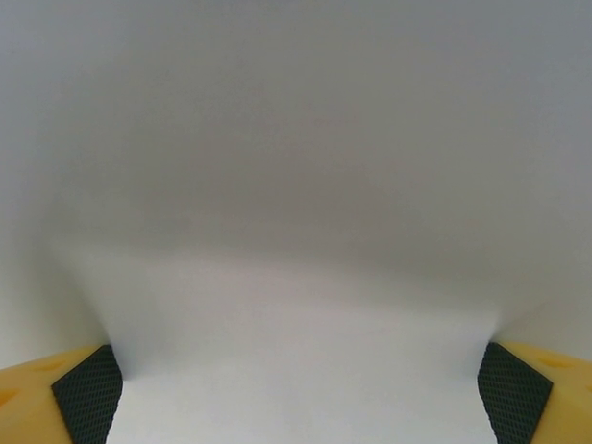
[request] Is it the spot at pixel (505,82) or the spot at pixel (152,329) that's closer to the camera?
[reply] spot at pixel (505,82)
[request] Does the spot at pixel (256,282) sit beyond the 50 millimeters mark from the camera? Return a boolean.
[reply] True
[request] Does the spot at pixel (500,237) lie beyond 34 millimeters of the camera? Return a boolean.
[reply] True
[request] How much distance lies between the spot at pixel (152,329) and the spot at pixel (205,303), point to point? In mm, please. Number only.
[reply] 15
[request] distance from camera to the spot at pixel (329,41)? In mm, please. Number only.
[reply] 58
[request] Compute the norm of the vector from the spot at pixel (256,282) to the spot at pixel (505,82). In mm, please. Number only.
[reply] 58
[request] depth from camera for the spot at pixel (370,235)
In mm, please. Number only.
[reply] 74
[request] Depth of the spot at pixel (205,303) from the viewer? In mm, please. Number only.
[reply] 82
